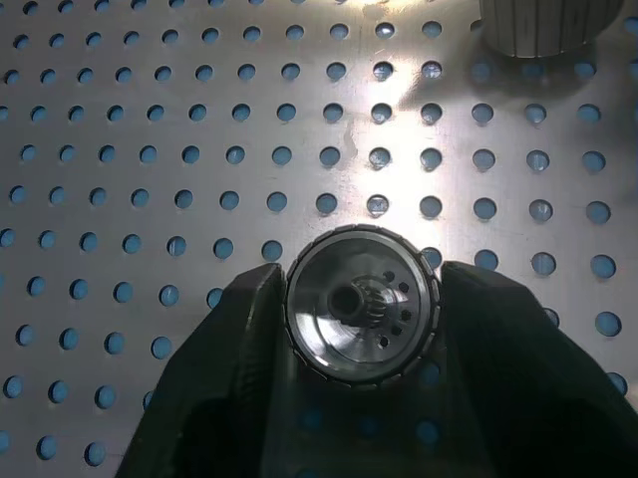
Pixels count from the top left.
Q1. Could you figure out which of point (436, 411) and point (503, 123) is farther away?
A1. point (503, 123)

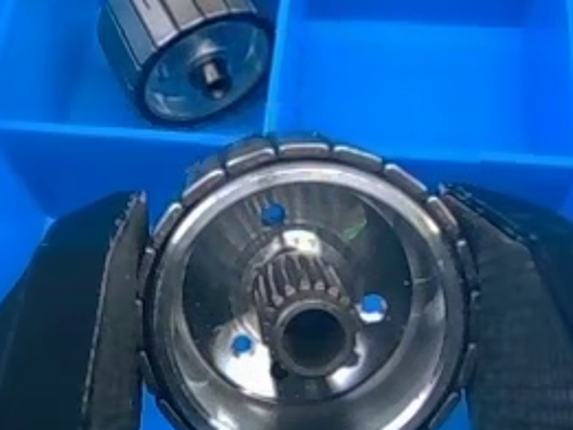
Q2. Could you figure out which of point (27, 183) and point (365, 23) is farther away?
A2. point (365, 23)

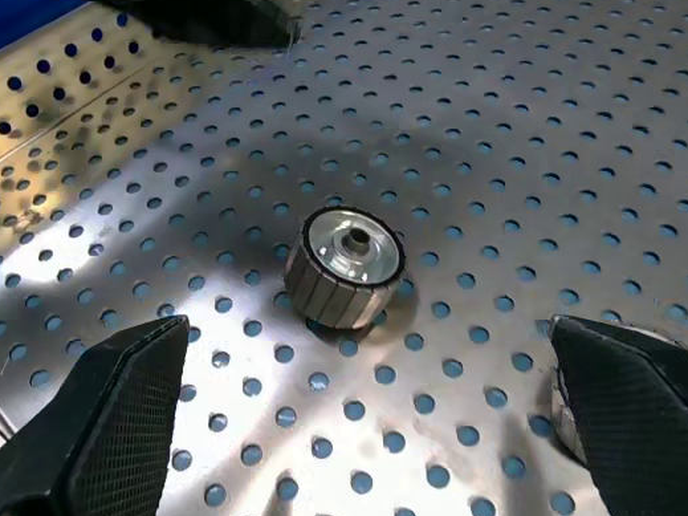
Q3. Could you figure out which of point (130, 264) and point (47, 170) is farther away?
A3. point (47, 170)

